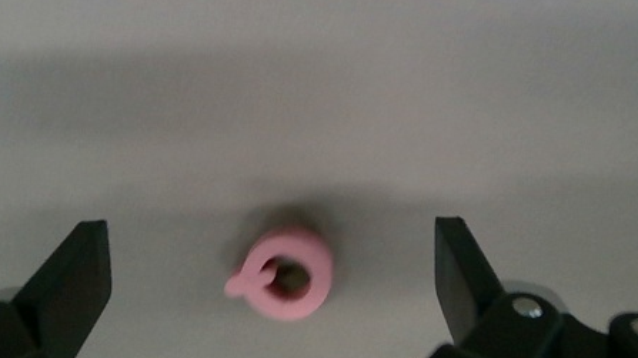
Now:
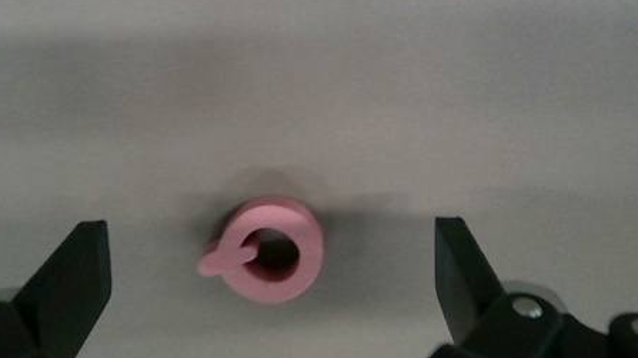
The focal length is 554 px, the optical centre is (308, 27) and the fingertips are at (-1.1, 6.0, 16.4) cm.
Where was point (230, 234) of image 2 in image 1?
[251, 259]
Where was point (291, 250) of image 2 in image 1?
[305, 272]
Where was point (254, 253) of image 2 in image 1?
[272, 275]
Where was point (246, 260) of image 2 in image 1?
[266, 282]
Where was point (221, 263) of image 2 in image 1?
[244, 284]
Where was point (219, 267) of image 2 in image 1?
[242, 288]
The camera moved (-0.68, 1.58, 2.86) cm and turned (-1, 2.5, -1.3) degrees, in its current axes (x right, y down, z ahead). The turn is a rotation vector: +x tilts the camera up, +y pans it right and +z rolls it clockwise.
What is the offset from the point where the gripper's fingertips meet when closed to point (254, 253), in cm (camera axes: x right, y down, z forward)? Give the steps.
In image 1: (272, 275)
Lens distortion: small
With the camera's turn undone = (272, 275) rotated by (1, -2.5, 1.3) degrees = (243, 263)
Disparity in x = 243 - 254 = -11 px
Pixels from centre = 243 - 308 = -65 px
Depth = (focal length · move right - pixels from centre · move ahead) / disparity = (554 · (-0.68) - (-65) · 2.86) / (-11) = (-376.72 - (-185.9)) / (-11) = -190.82 / (-11) = 17.3 cm
Right of the camera = (x - centre x) · depth / focal length = (254 - 308) · 17.3 / 554 = -1.7 cm
Down from the camera = (y - centre y) · depth / focal length = (253 - 27) · 17.3 / 554 = 7.1 cm
Offset = (right, down, depth) - fingertips = (-1.7, 7.1, 17.3) - (-1.1, 6.0, 16.4) = (-0.6, 1.1, 0.9) cm
Would the fingertips close on that exact spot? maybe
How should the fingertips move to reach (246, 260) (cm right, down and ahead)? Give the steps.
In image 1: (266, 282)
Lens distortion: small
With the camera's turn undone = (266, 282) rotated by (1, -2.5, 1.3) degrees = (236, 270)
Disparity in x = 236 - 246 = -10 px
Pixels from centre = 236 - 308 = -72 px
Depth = (focal length · move right - pixels from centre · move ahead) / disparity = (554 · (-0.68) - (-72) · 2.86) / (-10) = (-376.72 - (-205.92)) / (-10) = -170.8 / (-10) = 17.1 cm
Right of the camera = (x - centre x) · depth / focal length = (246 - 308) · 17.1 / 554 = -1.9 cm
Down from the camera = (y - centre y) · depth / focal length = (260 - 27) · 17.1 / 554 = 7.2 cm
Offset = (right, down, depth) - fingertips = (-1.9, 7.2, 17.1) - (-1.1, 6.0, 16.4) = (-0.8, 1.2, 0.7) cm
Would the fingertips close on that exact spot? maybe
